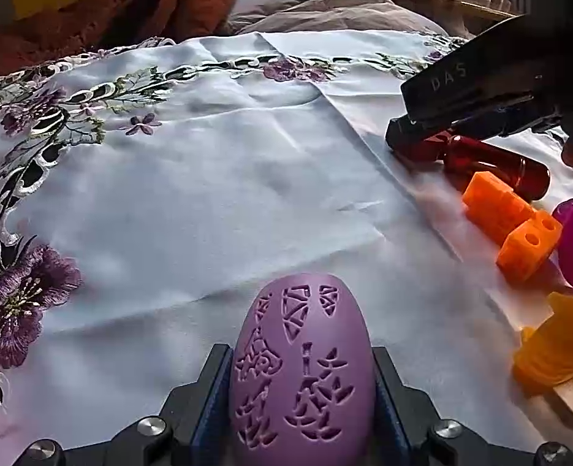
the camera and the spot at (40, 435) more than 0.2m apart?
no
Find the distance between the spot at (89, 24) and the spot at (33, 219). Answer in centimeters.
50.7cm
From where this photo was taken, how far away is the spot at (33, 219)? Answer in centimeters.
15.9cm
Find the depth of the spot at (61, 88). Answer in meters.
0.276m
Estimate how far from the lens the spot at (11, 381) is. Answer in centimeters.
10.2cm
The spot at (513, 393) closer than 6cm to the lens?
no
